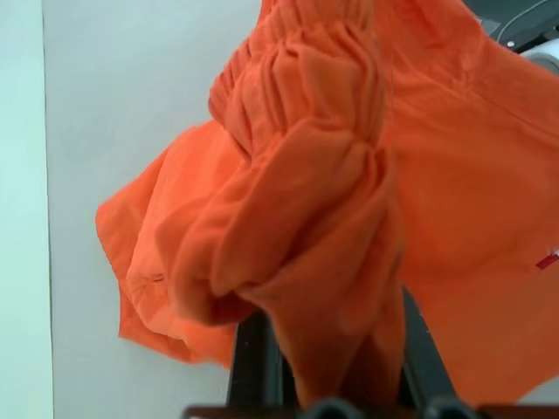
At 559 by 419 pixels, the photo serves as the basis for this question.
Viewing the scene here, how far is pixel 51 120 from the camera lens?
381mm

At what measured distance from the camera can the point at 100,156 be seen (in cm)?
33.9

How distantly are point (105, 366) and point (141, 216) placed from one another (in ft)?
0.42

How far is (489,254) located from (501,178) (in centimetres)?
3.7

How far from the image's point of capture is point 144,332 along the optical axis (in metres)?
0.23

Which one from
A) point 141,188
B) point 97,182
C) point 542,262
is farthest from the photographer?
point 97,182

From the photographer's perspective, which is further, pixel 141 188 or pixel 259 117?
pixel 141 188

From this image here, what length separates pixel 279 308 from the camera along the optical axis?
70mm

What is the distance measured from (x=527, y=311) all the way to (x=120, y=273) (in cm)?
21.6

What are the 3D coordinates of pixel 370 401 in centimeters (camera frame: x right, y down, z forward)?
(1.9, 4.0, 7.2)

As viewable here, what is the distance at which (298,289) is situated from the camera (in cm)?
7.0

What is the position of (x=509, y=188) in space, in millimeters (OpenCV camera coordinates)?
(109, -10, 163)

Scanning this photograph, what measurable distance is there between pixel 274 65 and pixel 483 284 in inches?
5.67

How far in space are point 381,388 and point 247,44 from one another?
0.270 feet

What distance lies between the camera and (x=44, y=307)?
0.29 m

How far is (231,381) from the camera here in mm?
69

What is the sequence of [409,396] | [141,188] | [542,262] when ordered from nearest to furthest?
[409,396]
[542,262]
[141,188]

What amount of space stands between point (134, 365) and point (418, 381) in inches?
9.19

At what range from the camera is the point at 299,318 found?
0.232ft

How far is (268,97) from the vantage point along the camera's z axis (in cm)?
7.2

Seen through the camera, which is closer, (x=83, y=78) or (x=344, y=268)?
(x=344, y=268)

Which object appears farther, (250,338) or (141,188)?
(141,188)

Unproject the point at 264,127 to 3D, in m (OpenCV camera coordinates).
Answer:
(-0.003, -0.018, 0.073)
